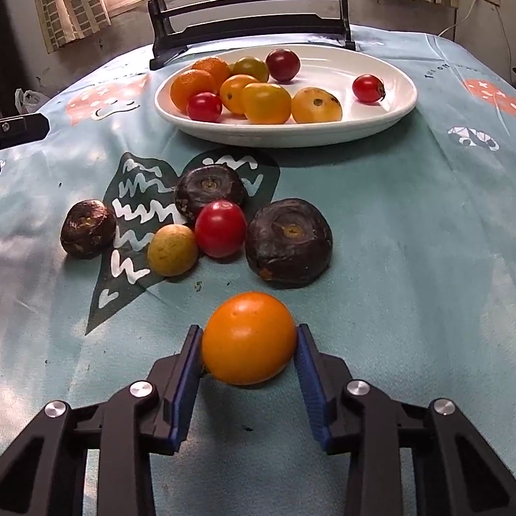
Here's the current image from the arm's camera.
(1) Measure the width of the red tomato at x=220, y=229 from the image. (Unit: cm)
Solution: 2.7 cm.
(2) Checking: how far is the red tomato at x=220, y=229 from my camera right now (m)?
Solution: 0.145 m.
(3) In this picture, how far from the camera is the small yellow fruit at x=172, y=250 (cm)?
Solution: 14.6 cm.
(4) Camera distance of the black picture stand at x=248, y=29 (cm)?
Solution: 41.5 cm.
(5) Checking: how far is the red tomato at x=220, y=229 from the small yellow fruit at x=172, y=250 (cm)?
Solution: 2.7 cm.
